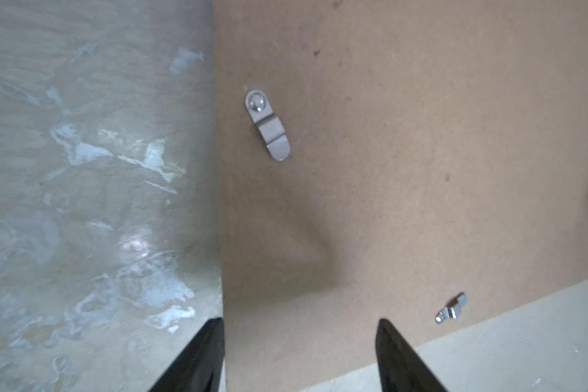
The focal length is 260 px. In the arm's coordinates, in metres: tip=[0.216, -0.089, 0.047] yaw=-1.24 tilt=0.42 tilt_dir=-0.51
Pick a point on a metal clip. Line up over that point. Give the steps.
Metal clip: at (258, 107)
Going straight down, the gripper lands at: (280, 298)
Error right in the picture ≈ -0.008 m
Error up in the picture ≈ 0.078 m
Picture right, in the arm's axes = (cos(yaw), sin(yaw)) = (cos(-1.24), sin(-1.24)) = (0.325, -0.946)
Picture up, in the arm's axes = (-sin(yaw), cos(yaw)) = (0.946, 0.325)
Move = error right × picture right + error up × picture up = -0.008 × (0.325, -0.946) + 0.078 × (0.946, 0.325) = (0.071, 0.033) m
Goal = tip + move = (0.216, -0.089) + (0.071, 0.033) = (0.287, -0.056) m
Length of the move = √(0.071² + 0.033²) = 0.078 m
Lined up already (within 0.02 m)? 0.078 ≥ 0.02, so no
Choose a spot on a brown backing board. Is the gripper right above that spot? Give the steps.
Brown backing board: at (456, 88)
Going straight down, the gripper lands at: (280, 298)
Error right in the picture ≈ 0.084 m
Error up in the picture ≈ 0.088 m
Picture right, in the arm's axes = (cos(yaw), sin(yaw)) = (cos(-1.24), sin(-1.24)) = (0.325, -0.946)
Picture up, in the arm's axes = (-sin(yaw), cos(yaw)) = (0.946, 0.325)
Move = error right × picture right + error up × picture up = 0.084 × (0.325, -0.946) + 0.088 × (0.946, 0.325) = (0.111, -0.051) m
Goal = tip + move = (0.216, -0.089) + (0.111, -0.051) = (0.327, -0.140) m
Length of the move = √(0.111² + (-0.051)²) = 0.122 m
Lined up (within 0.02 m)? 0.122 ≥ 0.02, so no
